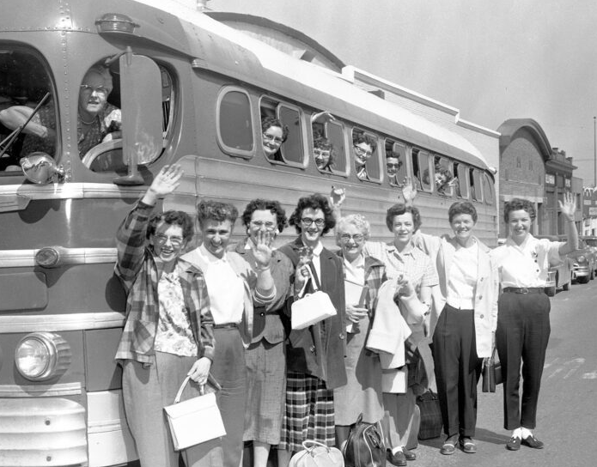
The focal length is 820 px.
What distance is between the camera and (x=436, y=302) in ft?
22.7

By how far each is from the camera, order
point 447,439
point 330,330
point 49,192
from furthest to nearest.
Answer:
point 447,439, point 330,330, point 49,192

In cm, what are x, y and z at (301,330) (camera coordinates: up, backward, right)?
(-60, -513, 2)

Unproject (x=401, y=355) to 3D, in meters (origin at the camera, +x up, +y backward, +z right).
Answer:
(-0.86, -5.82, 0.73)

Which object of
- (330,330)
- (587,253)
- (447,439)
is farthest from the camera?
(587,253)

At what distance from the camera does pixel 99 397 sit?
174 inches

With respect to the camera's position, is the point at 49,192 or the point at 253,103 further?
the point at 253,103

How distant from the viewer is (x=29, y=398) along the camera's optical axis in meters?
4.31

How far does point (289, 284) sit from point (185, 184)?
892 millimetres

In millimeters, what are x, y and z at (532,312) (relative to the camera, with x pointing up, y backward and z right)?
(-609, -6299, 1790)

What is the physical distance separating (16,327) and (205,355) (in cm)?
101

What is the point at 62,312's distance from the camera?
436 centimetres

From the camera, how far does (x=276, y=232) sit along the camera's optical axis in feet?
16.5

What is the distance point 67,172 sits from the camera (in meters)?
4.45

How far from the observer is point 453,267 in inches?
249

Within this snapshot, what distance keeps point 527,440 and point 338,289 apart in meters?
2.26

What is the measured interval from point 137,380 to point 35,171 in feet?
4.02

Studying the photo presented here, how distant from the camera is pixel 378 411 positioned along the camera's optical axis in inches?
227

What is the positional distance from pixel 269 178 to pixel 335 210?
0.65 meters

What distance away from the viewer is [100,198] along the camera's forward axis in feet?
14.8

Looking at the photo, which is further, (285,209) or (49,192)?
(285,209)

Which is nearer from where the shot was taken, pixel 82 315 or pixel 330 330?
pixel 82 315

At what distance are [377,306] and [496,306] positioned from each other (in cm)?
108
